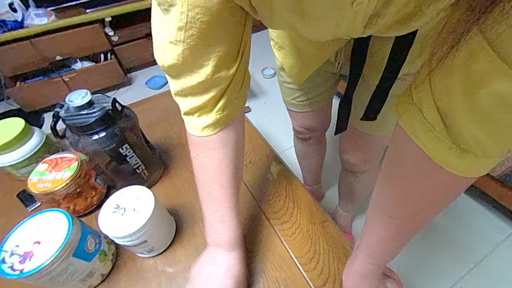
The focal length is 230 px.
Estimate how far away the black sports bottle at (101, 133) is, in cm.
47.6
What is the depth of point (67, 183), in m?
0.442
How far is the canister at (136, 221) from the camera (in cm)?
42.5
